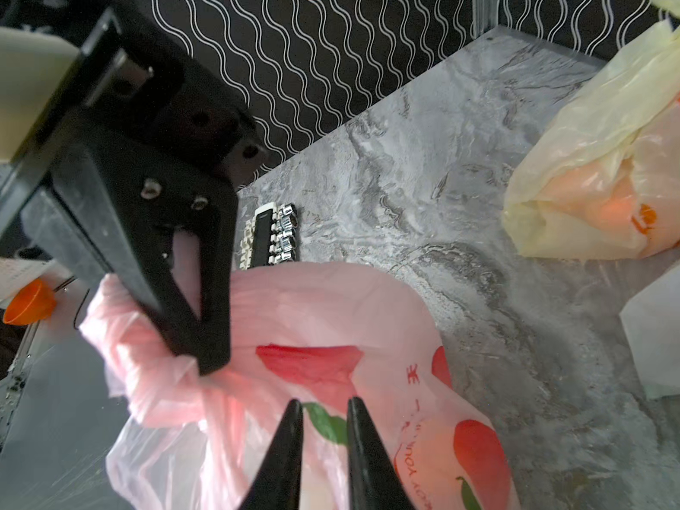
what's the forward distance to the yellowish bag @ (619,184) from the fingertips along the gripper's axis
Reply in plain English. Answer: The yellowish bag @ (619,184) is 0.201 metres ahead.
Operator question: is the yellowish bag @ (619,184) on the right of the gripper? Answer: Yes
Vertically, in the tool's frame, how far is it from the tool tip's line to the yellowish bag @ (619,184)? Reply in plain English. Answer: A correction of 0.021 metres up.
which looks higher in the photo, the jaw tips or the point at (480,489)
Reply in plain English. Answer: In the photo, the jaw tips appear higher than the point at (480,489).
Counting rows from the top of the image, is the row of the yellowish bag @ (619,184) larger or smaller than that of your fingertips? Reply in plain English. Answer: The row number is smaller for the yellowish bag @ (619,184).
